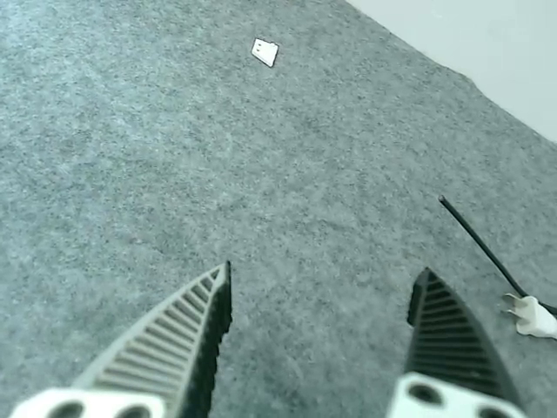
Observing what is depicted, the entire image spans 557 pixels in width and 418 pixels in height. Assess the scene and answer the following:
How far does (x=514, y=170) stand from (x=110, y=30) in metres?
0.283

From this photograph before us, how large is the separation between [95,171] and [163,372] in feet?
0.450

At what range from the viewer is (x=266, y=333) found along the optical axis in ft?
0.586

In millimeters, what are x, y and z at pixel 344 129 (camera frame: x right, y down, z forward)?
(48, -49, 258)

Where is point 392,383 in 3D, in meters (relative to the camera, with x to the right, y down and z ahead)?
(0.057, 0.083, 0.185)

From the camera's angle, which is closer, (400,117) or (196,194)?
(196,194)

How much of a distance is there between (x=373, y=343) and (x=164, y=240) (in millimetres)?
111

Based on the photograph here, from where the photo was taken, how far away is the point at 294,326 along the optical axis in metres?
0.184

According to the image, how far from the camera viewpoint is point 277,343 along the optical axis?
178 mm

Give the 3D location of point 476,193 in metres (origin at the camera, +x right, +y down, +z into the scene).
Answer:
(0.134, -0.007, 0.259)

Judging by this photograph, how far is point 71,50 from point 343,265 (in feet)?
0.635

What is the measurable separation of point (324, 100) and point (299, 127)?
3.4cm

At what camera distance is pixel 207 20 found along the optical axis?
10.81 inches

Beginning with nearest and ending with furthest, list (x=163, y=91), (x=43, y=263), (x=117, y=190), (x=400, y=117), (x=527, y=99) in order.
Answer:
(x=43, y=263) < (x=117, y=190) < (x=163, y=91) < (x=400, y=117) < (x=527, y=99)

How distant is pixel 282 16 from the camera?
0.301 m

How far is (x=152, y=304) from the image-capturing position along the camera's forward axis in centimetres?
17.1

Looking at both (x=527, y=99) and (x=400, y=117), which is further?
(x=527, y=99)

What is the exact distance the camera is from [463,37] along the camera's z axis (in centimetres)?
30.8

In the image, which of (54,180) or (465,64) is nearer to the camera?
(54,180)

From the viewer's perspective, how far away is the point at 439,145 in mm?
272

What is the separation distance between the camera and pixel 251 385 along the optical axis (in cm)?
16.5

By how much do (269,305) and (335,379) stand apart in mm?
43

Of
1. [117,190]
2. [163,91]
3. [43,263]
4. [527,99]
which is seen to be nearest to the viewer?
[43,263]
